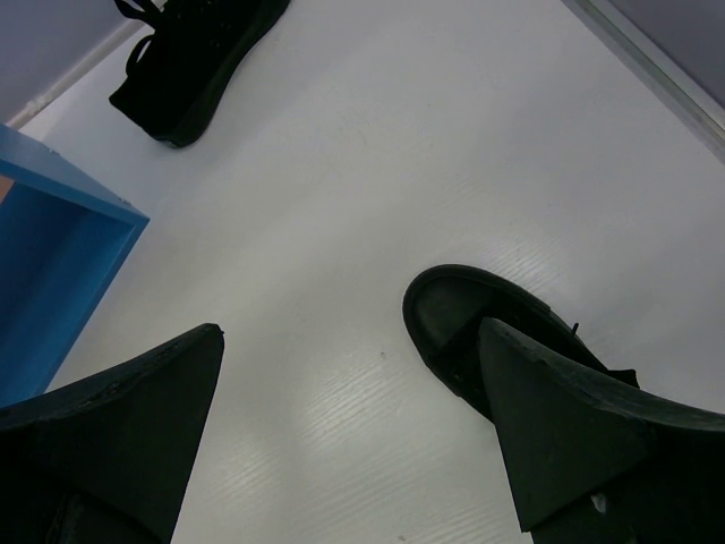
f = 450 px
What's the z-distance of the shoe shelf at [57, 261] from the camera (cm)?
Its depth is about 46.4 centimetres.
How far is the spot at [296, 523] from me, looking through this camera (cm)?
The camera is 34.9 centimetres from the spot at [296, 523].
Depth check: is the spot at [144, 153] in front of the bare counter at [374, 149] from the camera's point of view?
No.
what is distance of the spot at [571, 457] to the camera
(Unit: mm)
Roughly 84 millimetres.
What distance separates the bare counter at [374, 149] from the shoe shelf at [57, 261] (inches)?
About 13.8 inches, straight-line.
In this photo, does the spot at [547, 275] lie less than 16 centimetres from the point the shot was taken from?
No.
